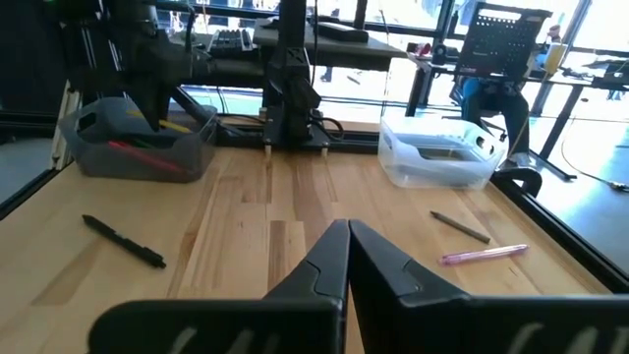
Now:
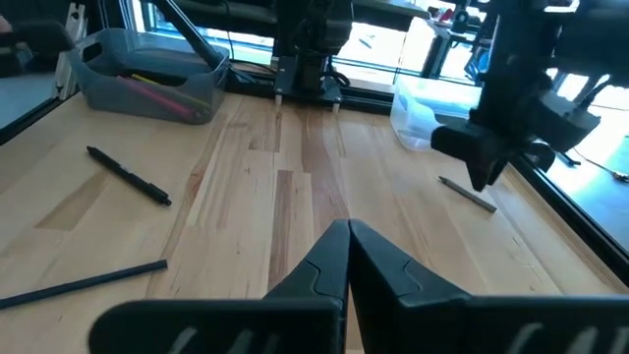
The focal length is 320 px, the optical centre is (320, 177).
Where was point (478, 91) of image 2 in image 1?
[459, 122]
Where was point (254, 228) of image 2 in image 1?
[249, 284]
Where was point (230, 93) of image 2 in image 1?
[221, 148]
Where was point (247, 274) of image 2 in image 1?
hidden
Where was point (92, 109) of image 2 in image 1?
[87, 177]
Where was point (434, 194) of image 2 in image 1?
[426, 228]
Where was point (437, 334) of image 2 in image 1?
on the gripper
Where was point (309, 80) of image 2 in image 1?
[296, 128]
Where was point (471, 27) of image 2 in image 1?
[450, 58]
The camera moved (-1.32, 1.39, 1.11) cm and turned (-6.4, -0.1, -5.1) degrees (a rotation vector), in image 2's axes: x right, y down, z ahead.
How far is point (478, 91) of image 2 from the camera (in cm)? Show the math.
In image 1: (459, 122)
Lens distortion: small
Without the rotation = (459, 122) rotated by (6.4, 0.1, 5.1) degrees = (469, 97)
Disparity in x = 469 - 478 = -9 px, too small to triangulate
Estimated depth ≈ 65.4 cm
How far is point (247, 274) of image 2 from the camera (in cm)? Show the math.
In image 1: hidden, so can't triangulate
Estimated depth ≈ 28.6 cm
